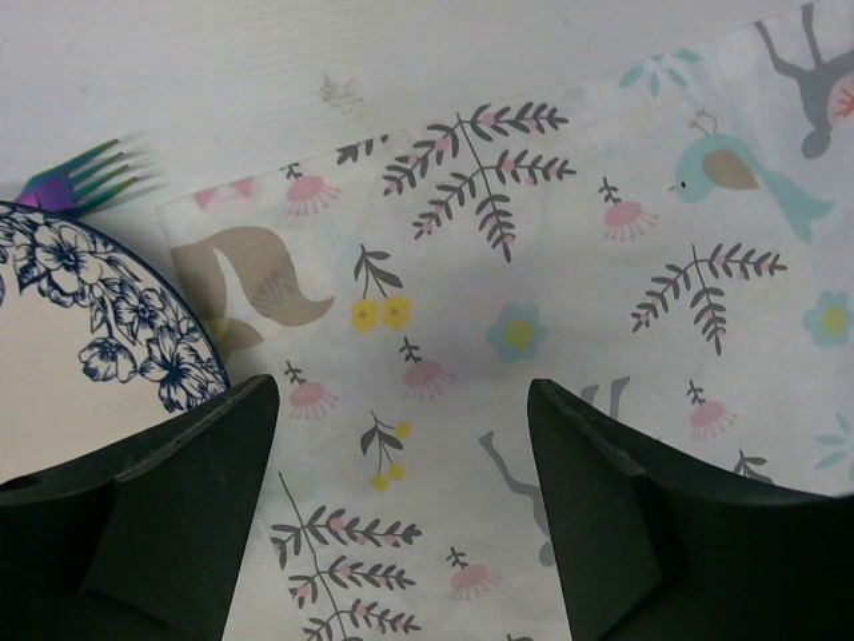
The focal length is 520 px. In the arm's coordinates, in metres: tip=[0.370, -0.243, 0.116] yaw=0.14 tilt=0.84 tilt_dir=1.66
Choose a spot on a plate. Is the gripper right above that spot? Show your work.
Plate: pixel (104, 353)
Spot straight below the gripper: (398, 357)
Gap right in the picture ≈ -0.134 m
Gap up in the picture ≈ 0.002 m
Picture right, in the arm's axes = (cos(yaw), sin(yaw)) = (cos(0.14), sin(0.14)) = (0.990, 0.140)
Picture up, in the arm's axes = (-sin(yaw), cos(yaw)) = (-0.140, 0.990)
Move = gap right × picture right + gap up × picture up = -0.134 × (0.990, 0.140) + 0.002 × (-0.140, 0.990) = (-0.133, -0.017) m
Target = tip + move = (0.370, -0.243) + (-0.133, -0.017) = (0.237, -0.260) m
Distance to move = √((-0.133)² + (-0.017)²) = 0.134 m
Lined up (within 0.02 m)? 0.134 ≥ 0.02, so no
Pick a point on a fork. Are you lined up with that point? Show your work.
Fork: pixel (67, 190)
Spot straight below the gripper: (398, 357)
Gap right in the picture ≈ -0.149 m
Gap up in the picture ≈ 0.075 m
Picture right, in the arm's axes = (cos(yaw), sin(yaw)) = (cos(0.14), sin(0.14)) = (0.990, 0.140)
Picture up, in the arm's axes = (-sin(yaw), cos(yaw)) = (-0.140, 0.990)
Move = gap right × picture right + gap up × picture up = -0.149 × (0.990, 0.140) + 0.075 × (-0.140, 0.990) = (-0.158, 0.053) m
Target = tip + move = (0.370, -0.243) + (-0.158, 0.053) = (0.212, -0.190) m
Distance to move = √((-0.158)² + 0.053²) = 0.167 m
Lined up (within 0.02 m)? 0.167 ≥ 0.02, so no
